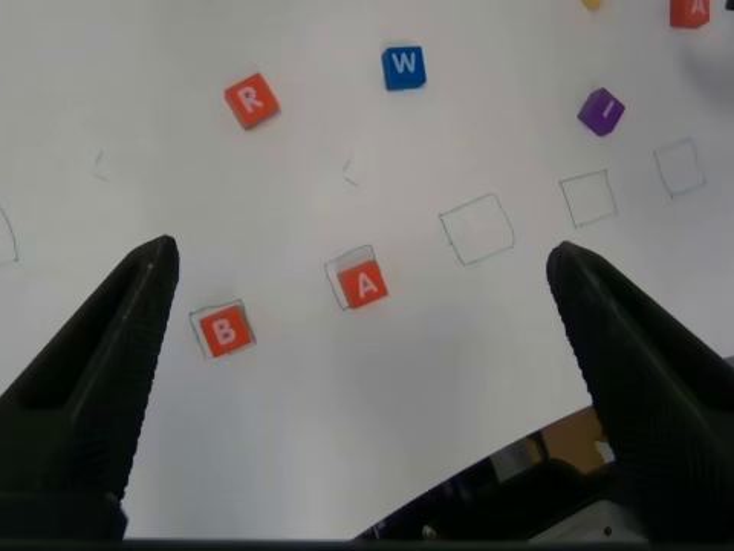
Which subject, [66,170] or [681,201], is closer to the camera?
[66,170]

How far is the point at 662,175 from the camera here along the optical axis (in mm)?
497

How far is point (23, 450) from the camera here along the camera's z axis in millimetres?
65

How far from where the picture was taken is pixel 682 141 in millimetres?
505

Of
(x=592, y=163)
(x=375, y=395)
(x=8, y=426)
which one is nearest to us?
(x=8, y=426)

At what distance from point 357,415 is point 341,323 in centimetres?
7.4

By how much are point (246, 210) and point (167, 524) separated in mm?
239

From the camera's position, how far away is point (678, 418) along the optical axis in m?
0.084

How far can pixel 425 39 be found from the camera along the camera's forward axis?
419 millimetres

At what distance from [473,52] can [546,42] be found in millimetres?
76

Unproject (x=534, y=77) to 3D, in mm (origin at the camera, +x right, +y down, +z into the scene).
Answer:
(148, -176, 452)

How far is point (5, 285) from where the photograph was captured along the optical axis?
1.040 ft

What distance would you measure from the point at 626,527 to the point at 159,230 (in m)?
0.472

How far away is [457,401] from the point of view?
424mm

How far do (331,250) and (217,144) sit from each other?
11.8 centimetres

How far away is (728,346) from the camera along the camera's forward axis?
20.46 inches

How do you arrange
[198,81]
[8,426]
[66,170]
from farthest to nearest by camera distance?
1. [198,81]
2. [66,170]
3. [8,426]

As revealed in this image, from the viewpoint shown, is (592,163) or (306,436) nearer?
(306,436)

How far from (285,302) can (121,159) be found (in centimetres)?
15.9

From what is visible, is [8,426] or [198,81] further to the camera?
[198,81]

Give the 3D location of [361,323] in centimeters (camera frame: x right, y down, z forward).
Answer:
(-0.5, 3.9, 39.8)

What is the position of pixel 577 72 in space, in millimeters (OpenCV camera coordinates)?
(191, -185, 467)

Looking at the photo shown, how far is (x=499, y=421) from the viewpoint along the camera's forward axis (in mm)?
436
